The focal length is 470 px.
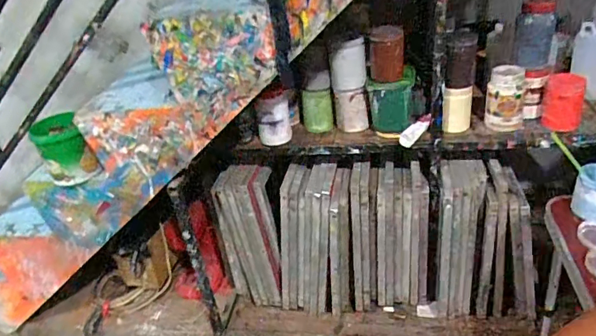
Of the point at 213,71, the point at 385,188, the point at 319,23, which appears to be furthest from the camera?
the point at 385,188

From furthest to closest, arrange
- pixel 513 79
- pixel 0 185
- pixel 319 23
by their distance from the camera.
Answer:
pixel 0 185, pixel 513 79, pixel 319 23

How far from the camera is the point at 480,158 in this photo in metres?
1.33

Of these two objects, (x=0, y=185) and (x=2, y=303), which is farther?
(x=0, y=185)

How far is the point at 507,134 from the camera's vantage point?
4.213 feet

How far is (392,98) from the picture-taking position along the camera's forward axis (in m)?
1.30

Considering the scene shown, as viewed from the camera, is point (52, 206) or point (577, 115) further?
point (52, 206)

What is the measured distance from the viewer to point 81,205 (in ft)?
4.57

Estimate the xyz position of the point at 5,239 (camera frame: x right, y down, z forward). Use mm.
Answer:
(-952, 231, 1515)

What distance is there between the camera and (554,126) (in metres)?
1.27

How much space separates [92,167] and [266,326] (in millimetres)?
806

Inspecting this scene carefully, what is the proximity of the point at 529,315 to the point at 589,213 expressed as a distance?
1.886ft

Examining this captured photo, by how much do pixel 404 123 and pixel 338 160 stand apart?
23.7cm

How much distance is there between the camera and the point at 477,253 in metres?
1.41

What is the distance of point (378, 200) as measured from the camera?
139.3cm

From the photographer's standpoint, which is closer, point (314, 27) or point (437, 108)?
point (314, 27)

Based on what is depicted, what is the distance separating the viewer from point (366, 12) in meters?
1.06

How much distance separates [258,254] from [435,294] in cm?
63.4

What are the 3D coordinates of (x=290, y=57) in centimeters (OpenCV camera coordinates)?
(-1.7, -25.6, 108.2)

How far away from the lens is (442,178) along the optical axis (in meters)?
1.37

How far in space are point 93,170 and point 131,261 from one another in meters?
0.50

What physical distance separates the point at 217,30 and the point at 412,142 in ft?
1.97

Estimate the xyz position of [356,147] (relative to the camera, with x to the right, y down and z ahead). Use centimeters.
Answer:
(17.3, -6.1, 137.1)
